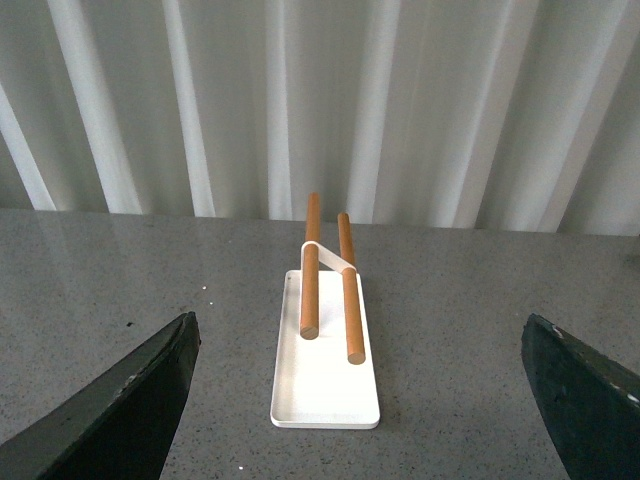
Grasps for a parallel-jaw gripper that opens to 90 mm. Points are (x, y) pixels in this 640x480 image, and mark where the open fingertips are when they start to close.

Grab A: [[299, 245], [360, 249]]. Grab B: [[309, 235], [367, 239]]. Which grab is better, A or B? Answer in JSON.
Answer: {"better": "A", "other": "off_balance"}

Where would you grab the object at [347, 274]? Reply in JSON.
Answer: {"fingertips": [[292, 259], [366, 257]]}

